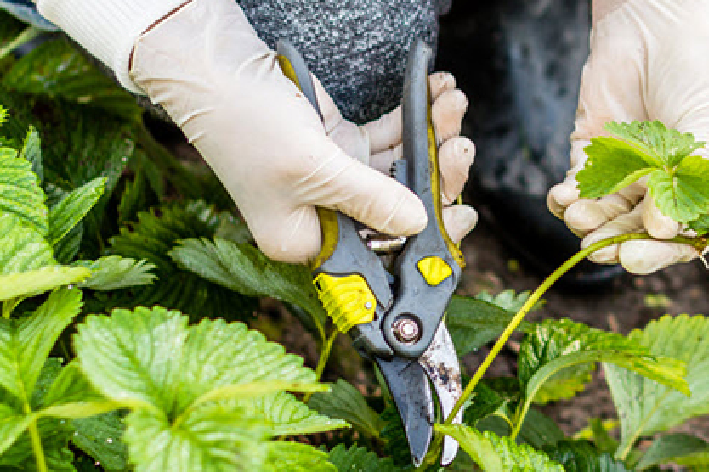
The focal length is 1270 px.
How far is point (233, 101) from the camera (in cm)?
56.7
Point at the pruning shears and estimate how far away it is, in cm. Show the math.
Pixel: (410, 279)
Edges: (417, 41), (420, 462)
Size in pixels = sqrt((420 - 417)^2 + (462 - 41)^2) = 421 px
Real size ≈ 18.8 cm
Distance from the camera = focal length * real size / size in pixels = 1270 * 18.8 / 421 = 56.7 cm
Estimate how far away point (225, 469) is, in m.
0.401
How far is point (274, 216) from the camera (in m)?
0.586
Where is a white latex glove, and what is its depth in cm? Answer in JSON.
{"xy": [662, 84], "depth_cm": 64.8}
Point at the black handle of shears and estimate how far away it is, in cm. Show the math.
Pixel: (431, 243)
Edges: (417, 355), (420, 39)
Size in pixels = sqrt((420 - 417)^2 + (355 - 39)^2) = 316 px
Real size ≈ 14.4 cm
Distance from the camera = focal length * real size / size in pixels = 1270 * 14.4 / 316 = 57.9 cm
